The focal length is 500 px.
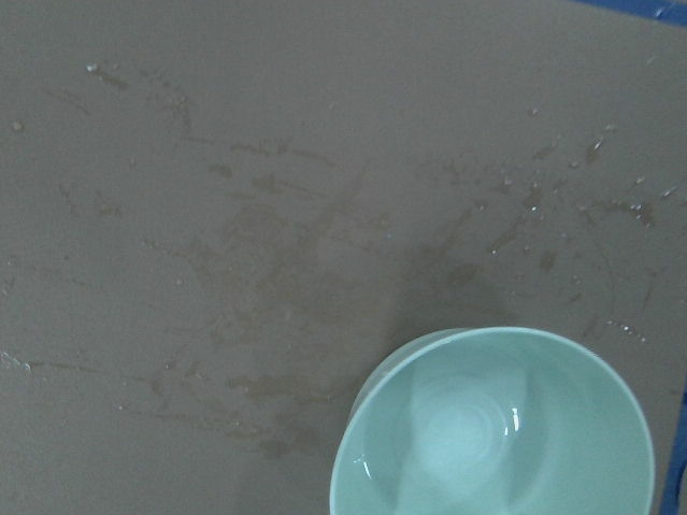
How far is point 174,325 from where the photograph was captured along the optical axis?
208 millimetres

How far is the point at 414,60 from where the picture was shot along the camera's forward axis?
0.204 meters

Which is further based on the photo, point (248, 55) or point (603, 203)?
point (603, 203)

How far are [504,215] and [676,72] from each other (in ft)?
0.320

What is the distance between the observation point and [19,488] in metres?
0.211

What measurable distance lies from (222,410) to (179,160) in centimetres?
10.6

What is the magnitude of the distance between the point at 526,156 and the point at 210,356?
0.522ft

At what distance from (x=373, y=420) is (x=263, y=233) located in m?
0.092

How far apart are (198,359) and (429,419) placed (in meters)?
0.103

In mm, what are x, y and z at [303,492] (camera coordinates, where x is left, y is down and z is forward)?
(18, 106, 223)

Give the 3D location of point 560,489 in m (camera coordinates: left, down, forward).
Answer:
(-0.090, 0.097, 0.207)

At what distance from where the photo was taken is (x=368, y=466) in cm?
21.3

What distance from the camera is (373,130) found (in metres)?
0.205

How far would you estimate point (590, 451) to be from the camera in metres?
0.198

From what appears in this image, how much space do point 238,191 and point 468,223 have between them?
0.098m

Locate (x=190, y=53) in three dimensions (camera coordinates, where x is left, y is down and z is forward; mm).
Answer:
(60, -80, 195)

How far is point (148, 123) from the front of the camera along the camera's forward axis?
7.75 inches

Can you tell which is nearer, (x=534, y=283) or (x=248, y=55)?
(x=248, y=55)

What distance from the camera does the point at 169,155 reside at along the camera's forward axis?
19.9 cm

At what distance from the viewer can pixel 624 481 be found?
0.610 ft
